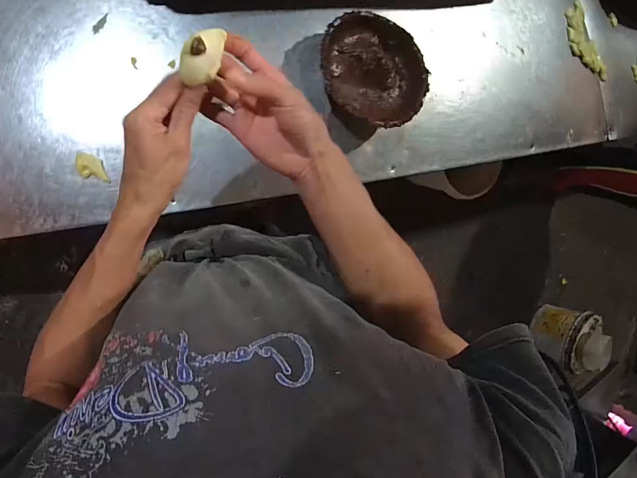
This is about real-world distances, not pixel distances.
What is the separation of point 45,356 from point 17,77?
517 mm

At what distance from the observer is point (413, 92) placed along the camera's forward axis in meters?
0.648

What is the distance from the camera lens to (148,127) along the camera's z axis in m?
0.308

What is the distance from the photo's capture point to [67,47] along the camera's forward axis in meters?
0.526

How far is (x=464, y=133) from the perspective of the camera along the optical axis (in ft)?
2.574

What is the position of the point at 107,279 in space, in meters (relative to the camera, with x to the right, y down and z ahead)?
(-0.193, 0.042, 0.330)

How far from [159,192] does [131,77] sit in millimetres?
375

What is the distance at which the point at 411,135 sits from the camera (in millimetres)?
737

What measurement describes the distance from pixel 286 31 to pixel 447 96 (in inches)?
13.95

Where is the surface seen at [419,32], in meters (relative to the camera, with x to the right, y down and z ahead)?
(0.226, -0.397, 0.703)

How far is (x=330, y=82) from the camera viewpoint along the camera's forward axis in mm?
606

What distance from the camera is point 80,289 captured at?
32.5cm

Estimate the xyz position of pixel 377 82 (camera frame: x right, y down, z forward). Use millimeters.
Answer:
(121, -284, 698)

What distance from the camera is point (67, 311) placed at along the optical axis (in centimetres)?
32.3

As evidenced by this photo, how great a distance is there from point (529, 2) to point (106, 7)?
1.004 metres

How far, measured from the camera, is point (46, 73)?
0.519m
